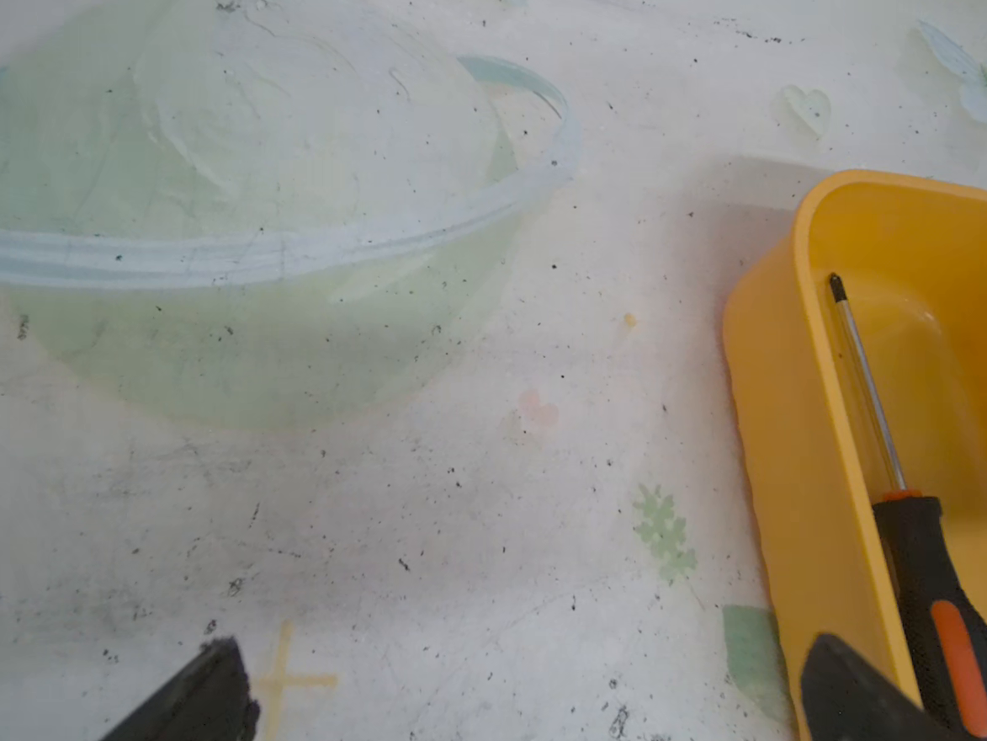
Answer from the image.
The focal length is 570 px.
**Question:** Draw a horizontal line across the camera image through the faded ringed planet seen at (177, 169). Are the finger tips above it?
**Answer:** no

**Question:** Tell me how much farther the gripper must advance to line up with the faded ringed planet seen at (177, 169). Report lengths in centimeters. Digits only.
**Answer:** 16.5

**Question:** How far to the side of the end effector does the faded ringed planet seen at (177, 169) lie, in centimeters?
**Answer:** left: 13.4

